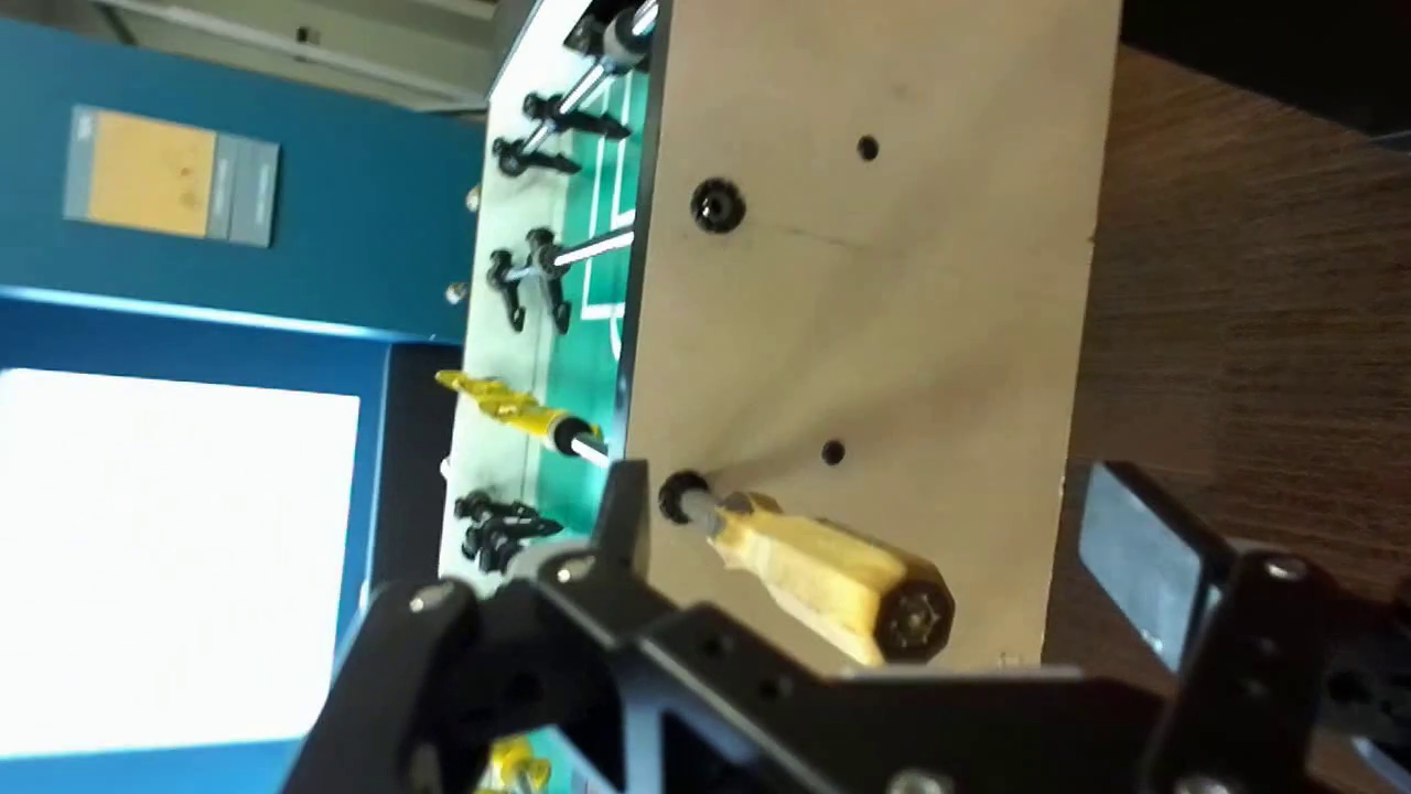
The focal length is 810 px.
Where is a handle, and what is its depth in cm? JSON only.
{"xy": [827, 573], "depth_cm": 25.4}
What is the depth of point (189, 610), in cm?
252.7
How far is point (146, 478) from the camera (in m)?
2.459
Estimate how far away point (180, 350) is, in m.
2.445
